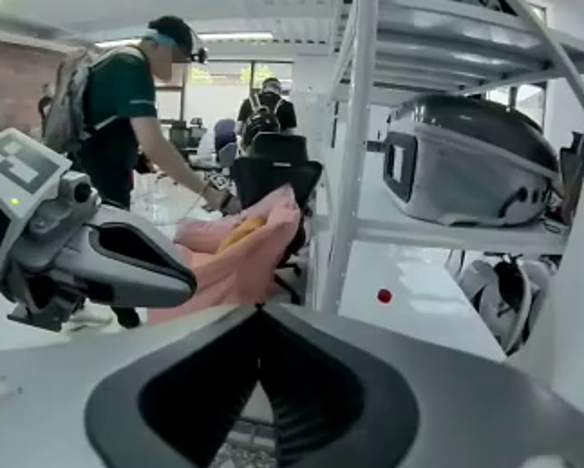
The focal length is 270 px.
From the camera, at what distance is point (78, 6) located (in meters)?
2.435

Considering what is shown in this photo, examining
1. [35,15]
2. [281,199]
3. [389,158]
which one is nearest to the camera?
[389,158]

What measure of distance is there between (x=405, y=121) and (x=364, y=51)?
237 mm

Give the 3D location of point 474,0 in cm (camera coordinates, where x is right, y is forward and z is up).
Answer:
(41.0, 40.5, 46.7)

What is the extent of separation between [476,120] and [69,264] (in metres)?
0.651

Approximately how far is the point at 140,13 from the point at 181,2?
0.857 m

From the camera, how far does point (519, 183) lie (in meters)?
0.481

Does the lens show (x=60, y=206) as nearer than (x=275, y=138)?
Yes

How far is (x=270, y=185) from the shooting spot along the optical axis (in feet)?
4.915

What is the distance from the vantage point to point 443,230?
1.662 feet

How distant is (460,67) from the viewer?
2.323 ft

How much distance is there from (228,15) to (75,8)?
2.428 metres

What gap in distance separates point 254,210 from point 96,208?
126.3 centimetres

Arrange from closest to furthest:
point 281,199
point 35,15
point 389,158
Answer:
point 389,158, point 281,199, point 35,15

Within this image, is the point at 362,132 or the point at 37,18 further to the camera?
the point at 37,18

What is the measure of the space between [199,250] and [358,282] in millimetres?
913

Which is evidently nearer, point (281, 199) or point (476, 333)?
point (476, 333)

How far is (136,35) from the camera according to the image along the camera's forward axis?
359.1 cm

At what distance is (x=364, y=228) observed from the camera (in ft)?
1.643

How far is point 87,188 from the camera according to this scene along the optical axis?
19.7 centimetres

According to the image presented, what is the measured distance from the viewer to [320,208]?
1647 mm

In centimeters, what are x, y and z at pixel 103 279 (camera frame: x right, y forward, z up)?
(-14.0, 18.4, -3.9)

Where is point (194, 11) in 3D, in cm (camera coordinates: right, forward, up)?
(-139.1, 303.8, 320.8)
